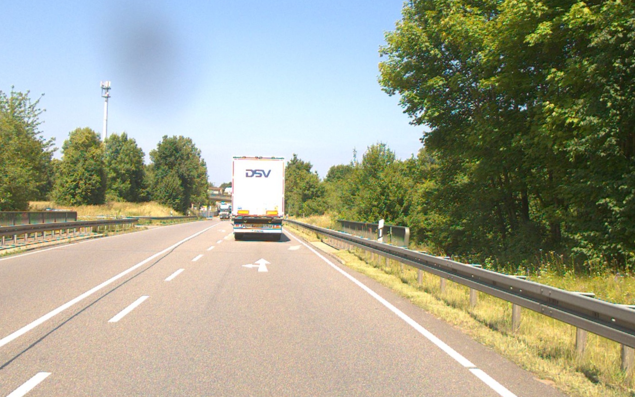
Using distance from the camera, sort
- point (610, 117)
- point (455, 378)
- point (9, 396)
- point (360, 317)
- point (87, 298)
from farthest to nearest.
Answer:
point (610, 117) → point (87, 298) → point (360, 317) → point (455, 378) → point (9, 396)

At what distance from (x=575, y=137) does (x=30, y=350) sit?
12900 mm

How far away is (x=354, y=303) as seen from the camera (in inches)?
482

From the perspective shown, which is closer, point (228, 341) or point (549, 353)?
point (549, 353)

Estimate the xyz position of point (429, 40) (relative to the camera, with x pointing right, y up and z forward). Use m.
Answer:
(3.55, 4.80, 23.97)

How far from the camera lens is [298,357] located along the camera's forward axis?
770cm

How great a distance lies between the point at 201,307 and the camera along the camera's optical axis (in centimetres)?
1134

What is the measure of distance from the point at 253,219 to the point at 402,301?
26.8 metres

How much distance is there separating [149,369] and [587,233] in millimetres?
12120

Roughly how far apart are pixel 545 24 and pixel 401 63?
10.8m

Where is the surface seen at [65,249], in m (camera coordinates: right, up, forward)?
(-8.73, -1.69, 25.37)

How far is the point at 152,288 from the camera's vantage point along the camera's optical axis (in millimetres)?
13800

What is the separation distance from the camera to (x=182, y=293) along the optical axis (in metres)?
13.2

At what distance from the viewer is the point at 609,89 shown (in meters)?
15.2

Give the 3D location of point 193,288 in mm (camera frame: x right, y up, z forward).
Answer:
(-2363, -1633, 14137)

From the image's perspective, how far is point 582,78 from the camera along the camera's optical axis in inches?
638

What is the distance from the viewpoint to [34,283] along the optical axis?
14.3m

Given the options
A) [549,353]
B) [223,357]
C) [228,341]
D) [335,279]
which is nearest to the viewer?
[223,357]

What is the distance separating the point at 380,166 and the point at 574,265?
97.7ft

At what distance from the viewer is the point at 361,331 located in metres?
9.46

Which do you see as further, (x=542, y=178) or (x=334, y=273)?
(x=542, y=178)

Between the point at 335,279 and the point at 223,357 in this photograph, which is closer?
the point at 223,357

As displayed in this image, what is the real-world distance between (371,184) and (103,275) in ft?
99.2
